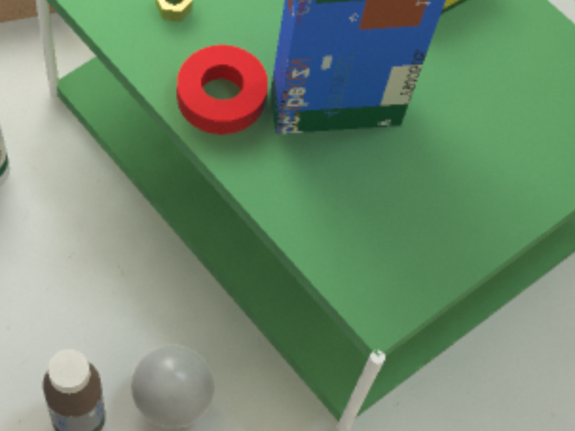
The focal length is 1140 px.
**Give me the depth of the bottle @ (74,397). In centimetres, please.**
About 82.7 centimetres from the camera.

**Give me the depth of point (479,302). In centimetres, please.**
About 98.3 centimetres from the camera.

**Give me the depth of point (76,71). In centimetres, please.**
About 105.5 centimetres from the camera.

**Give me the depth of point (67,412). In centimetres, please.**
About 83.8 centimetres from the camera.

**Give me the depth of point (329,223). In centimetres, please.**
About 84.2 centimetres from the camera.

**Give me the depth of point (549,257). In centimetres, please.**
About 101.0 centimetres from the camera.

